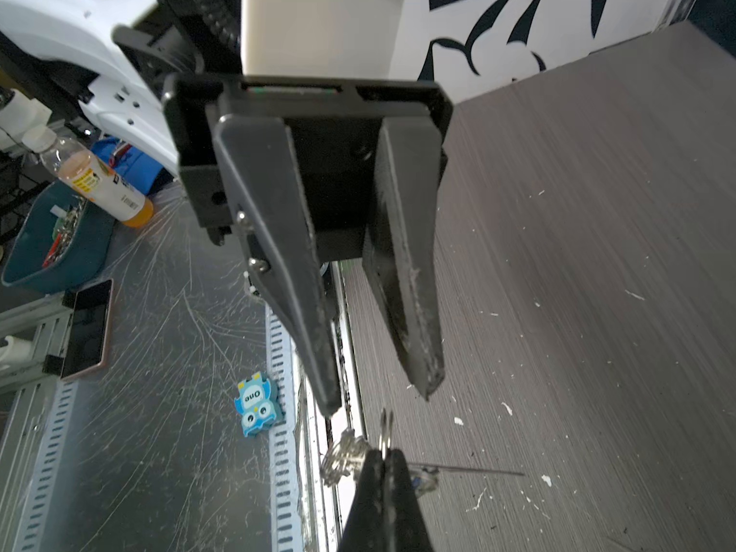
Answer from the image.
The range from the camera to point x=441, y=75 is 65.0cm.
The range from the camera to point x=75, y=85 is 32.5cm.
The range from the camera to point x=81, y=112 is 35.2cm.
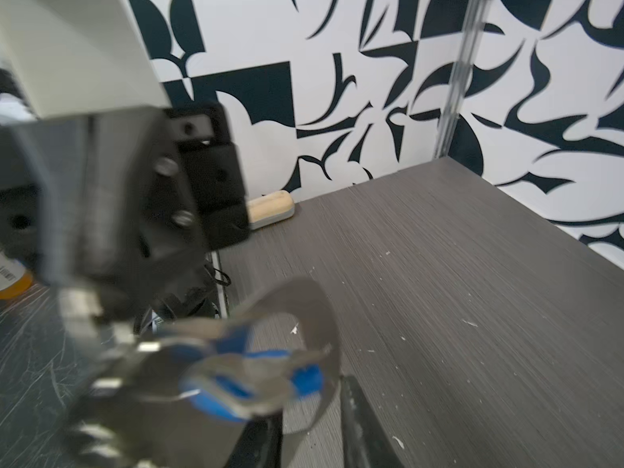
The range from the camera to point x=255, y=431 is 7.3cm.
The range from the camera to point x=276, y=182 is 73.6cm.
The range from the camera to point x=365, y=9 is 57.0cm.
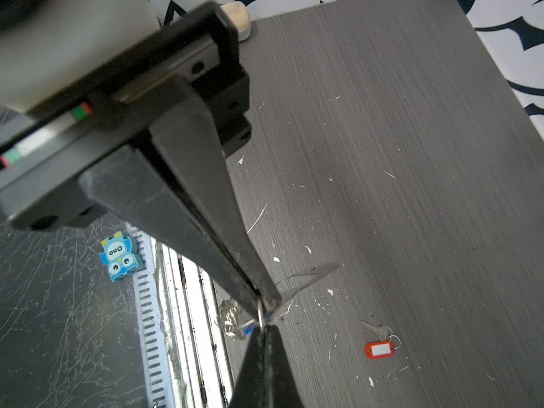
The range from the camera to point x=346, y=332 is 37.9cm.
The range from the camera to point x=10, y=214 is 6.4cm.
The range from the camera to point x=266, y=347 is 7.9cm.
